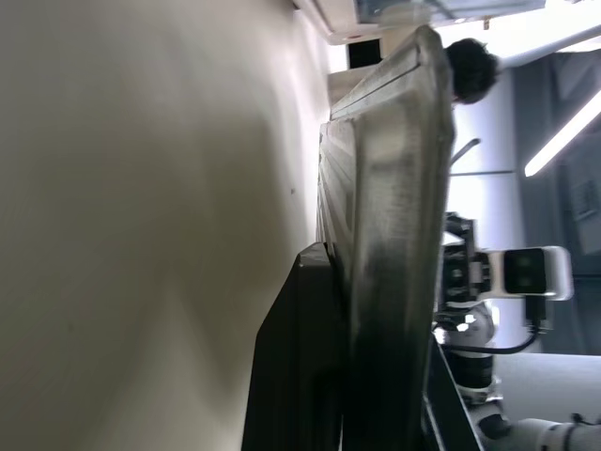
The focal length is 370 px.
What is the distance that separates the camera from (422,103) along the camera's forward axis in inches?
1.93

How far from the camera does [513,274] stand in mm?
319

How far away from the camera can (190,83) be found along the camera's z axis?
0.11 m

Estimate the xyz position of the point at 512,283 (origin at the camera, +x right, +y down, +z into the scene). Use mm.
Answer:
(184, 49, 319)

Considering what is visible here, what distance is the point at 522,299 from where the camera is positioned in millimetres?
332

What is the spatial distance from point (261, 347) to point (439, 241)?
0.112ft

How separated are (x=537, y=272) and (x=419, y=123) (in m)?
0.32

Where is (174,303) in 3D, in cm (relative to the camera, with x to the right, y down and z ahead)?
(-3.3, 2.0, 9.6)

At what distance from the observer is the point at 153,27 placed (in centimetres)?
9.9

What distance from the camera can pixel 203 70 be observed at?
0.392ft

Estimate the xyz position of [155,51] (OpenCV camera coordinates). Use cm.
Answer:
(-3.9, -4.7, 9.9)

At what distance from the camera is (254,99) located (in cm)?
15.6

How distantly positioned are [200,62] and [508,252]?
0.31 meters

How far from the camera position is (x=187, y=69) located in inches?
4.38

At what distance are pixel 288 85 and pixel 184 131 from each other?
0.363 feet

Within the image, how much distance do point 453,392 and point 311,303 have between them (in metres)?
0.03

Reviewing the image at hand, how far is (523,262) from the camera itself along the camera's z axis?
31.8 centimetres
